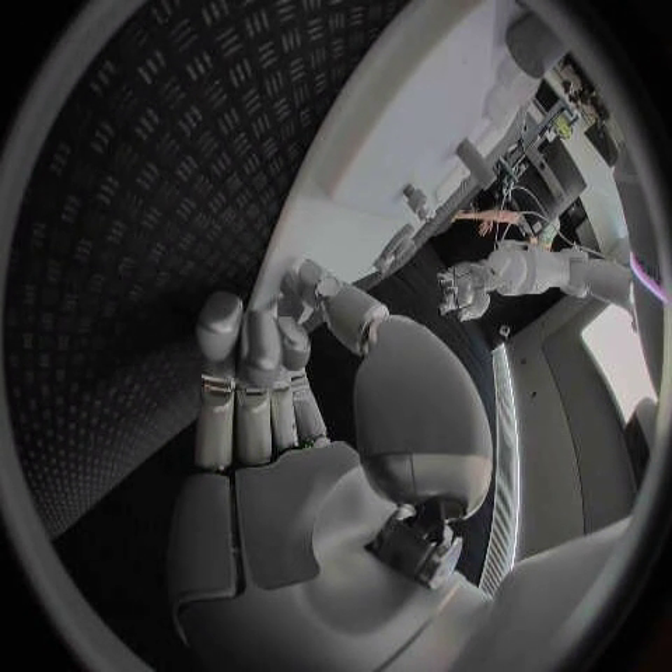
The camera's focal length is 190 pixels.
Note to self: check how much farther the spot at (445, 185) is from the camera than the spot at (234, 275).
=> approx. 10.8 cm
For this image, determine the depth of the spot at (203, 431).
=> approx. 7.4 cm
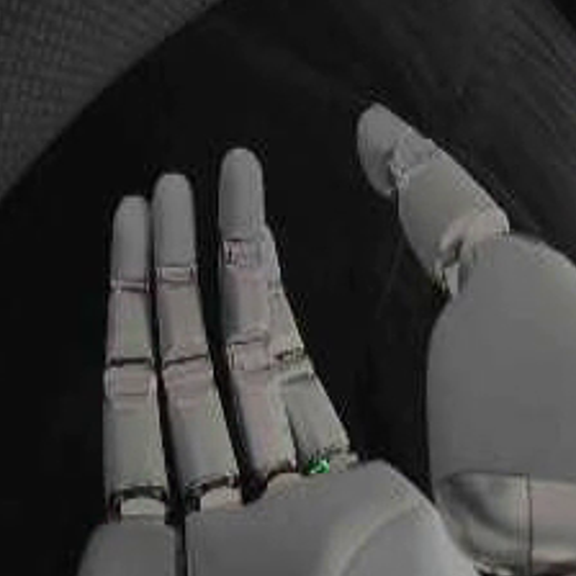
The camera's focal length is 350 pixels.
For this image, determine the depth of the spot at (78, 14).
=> approx. 17.2 cm
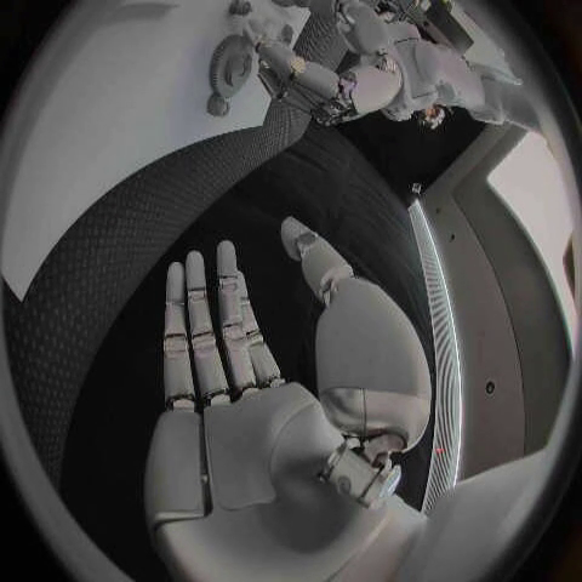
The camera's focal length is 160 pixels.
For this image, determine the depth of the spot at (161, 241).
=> approx. 19.7 cm
